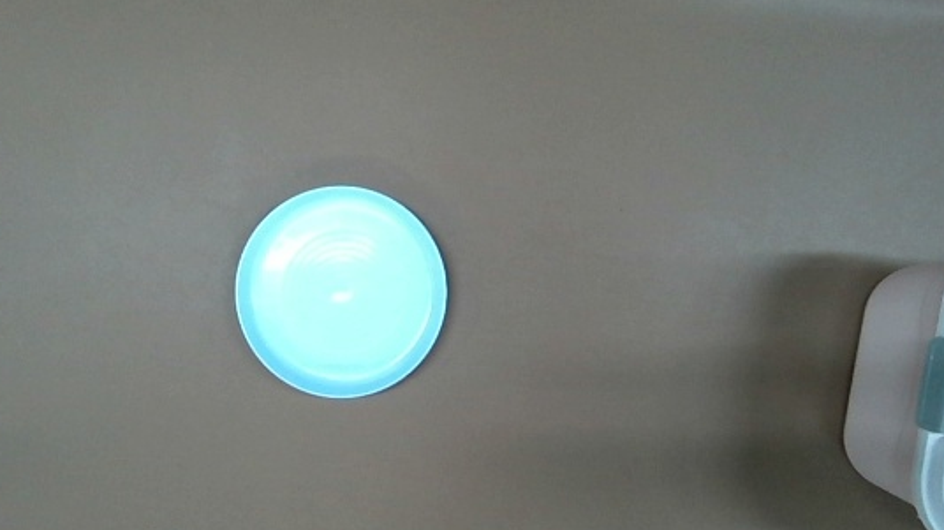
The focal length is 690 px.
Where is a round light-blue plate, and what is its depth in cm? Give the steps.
Location: (340, 291)
Edges: (235, 291), (448, 291)
Size in pixels = 448 - 235 = 213 px
Physical size ≈ 19.0 cm
Depth = focal length × physical size / size in pixels = 690 × 19.0 / 213 = 61.5 cm
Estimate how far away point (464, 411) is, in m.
0.619
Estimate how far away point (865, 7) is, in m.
0.597
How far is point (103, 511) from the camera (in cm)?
63.0
